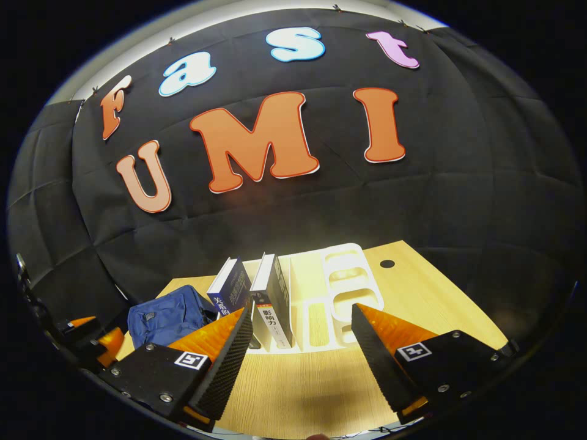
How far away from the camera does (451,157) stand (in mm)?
537

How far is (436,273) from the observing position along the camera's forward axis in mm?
490

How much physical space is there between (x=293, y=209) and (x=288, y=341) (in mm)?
452

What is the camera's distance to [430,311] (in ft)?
1.192

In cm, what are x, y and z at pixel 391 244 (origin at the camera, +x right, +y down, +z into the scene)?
(40.4, 11.4, 73.3)

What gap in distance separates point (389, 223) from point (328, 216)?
0.835ft

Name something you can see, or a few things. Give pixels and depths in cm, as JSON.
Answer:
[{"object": "schoolbag", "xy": [169, 318], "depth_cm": 43.4}, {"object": "bookshelf", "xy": [351, 281], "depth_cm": 39.9}, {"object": "books", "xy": [273, 293], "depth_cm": 34.5}]

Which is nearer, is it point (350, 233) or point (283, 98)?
point (283, 98)

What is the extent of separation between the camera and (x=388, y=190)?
62.0cm

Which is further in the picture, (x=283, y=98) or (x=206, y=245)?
(x=206, y=245)

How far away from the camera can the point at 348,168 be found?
1.902 ft

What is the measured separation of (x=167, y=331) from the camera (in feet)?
1.250

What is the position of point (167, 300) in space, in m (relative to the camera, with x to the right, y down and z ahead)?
(-0.426, 0.304, 0.505)

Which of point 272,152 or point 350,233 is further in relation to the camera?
point 350,233

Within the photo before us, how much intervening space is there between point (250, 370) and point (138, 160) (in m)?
0.840

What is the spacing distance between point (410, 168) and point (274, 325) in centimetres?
67.8

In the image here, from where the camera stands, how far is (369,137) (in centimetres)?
52.9

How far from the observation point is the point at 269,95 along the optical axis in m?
0.458
